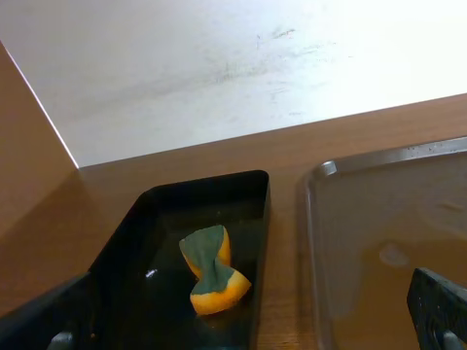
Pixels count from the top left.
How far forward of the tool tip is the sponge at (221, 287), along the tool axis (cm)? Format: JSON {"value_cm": 13.9}
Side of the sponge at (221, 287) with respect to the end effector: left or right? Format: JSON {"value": "left"}
